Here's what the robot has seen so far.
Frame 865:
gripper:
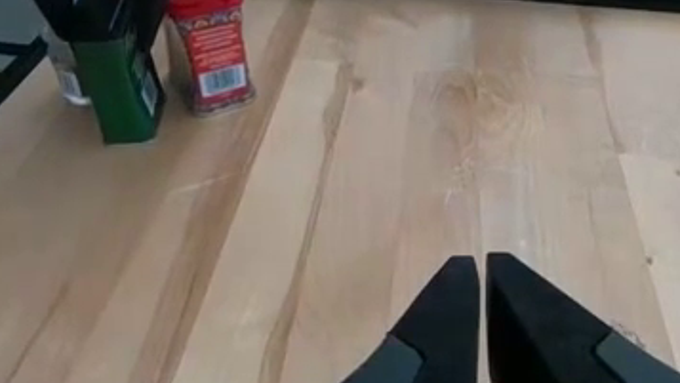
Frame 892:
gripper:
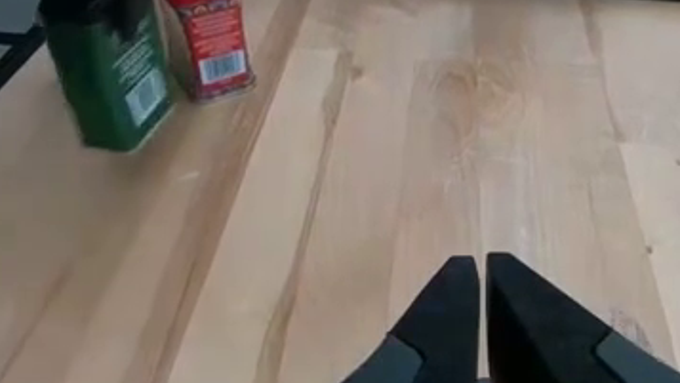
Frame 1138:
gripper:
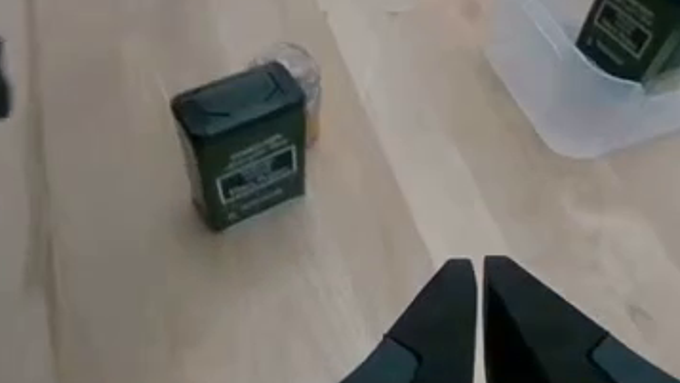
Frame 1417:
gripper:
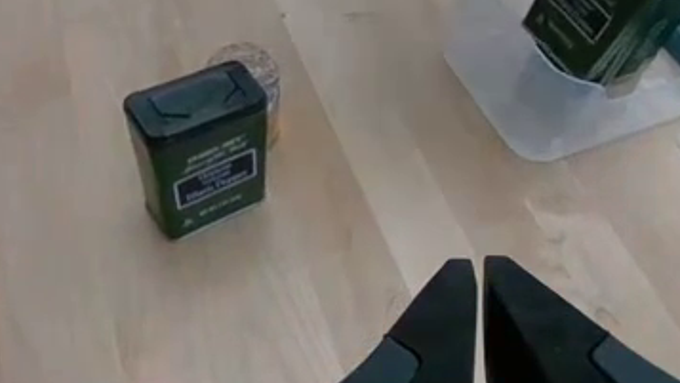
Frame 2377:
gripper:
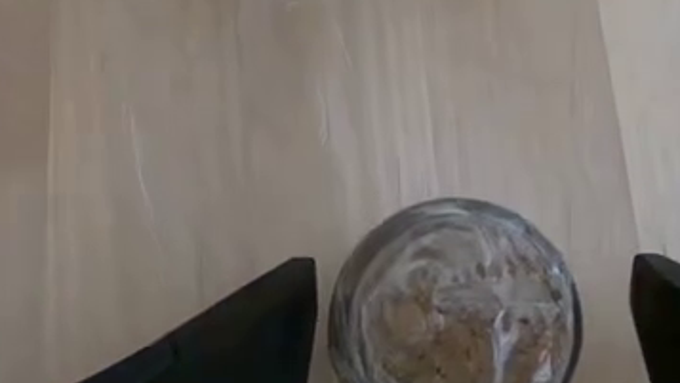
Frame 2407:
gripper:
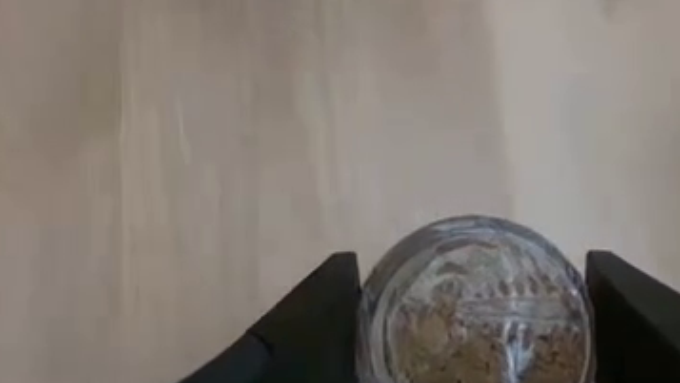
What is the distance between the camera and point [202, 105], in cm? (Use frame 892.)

42.8

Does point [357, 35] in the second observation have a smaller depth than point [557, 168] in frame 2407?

no

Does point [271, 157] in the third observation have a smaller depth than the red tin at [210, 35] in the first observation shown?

yes

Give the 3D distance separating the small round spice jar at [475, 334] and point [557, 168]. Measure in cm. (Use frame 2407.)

15.3

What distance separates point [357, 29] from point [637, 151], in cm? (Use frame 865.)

24.6

